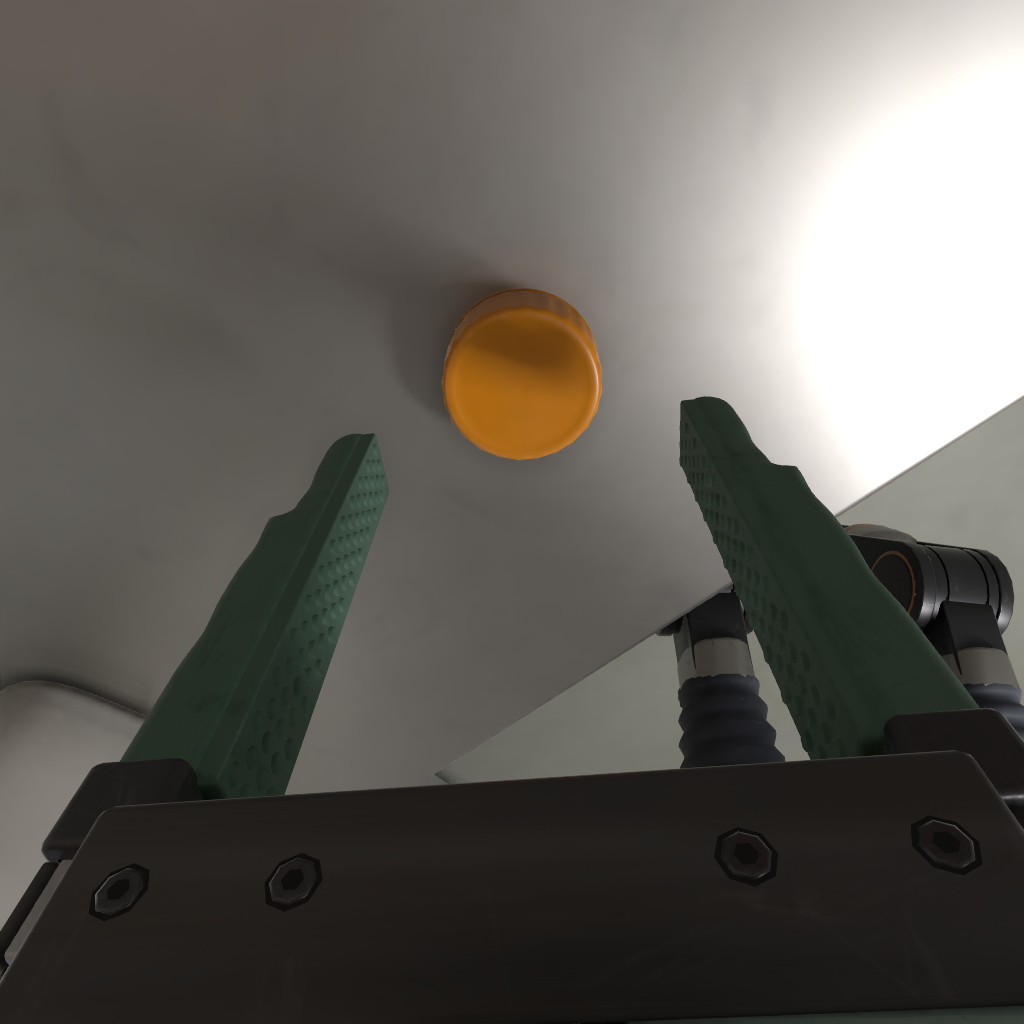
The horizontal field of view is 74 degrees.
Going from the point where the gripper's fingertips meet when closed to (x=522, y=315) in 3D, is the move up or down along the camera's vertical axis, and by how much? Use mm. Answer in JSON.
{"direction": "up", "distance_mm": 38}

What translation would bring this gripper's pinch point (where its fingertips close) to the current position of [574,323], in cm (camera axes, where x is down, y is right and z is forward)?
(-3.7, 1.3, 2.3)

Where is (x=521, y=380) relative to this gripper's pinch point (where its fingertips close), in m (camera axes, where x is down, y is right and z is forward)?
(-0.022, -0.001, 0.028)

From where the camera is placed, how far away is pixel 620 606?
0.264 meters

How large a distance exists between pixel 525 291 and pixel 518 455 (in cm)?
4.8

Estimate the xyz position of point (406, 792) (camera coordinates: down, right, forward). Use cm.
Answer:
(2.6, -1.0, 6.3)

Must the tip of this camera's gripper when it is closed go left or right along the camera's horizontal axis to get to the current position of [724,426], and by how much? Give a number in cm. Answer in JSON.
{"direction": "right", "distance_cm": 4.1}

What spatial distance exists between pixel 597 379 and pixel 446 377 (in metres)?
0.043

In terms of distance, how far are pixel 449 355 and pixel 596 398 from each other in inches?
1.73

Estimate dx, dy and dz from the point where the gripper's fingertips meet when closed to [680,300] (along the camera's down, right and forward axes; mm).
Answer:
(-48, 46, 37)

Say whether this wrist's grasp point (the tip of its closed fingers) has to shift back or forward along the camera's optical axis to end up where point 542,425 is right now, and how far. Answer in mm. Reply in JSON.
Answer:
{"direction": "forward", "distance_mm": 35}

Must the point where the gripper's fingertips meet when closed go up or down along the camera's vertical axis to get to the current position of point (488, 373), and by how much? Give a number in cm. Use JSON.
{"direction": "up", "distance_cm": 2.4}

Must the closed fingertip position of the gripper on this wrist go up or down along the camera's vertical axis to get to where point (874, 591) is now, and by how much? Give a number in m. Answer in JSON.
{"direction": "down", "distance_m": 0.027}

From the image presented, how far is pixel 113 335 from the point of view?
8.35 inches

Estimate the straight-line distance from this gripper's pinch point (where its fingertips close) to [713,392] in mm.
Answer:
83

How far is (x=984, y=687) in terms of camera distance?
66.4 cm

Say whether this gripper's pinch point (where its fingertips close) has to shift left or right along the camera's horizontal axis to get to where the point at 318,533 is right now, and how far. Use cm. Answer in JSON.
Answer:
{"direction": "left", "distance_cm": 4.0}

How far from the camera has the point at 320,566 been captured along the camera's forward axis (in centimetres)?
11.9

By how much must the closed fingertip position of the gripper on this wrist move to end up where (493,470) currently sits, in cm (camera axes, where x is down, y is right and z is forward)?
(0.2, -1.1, 6.7)

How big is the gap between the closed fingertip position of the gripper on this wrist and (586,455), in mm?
67
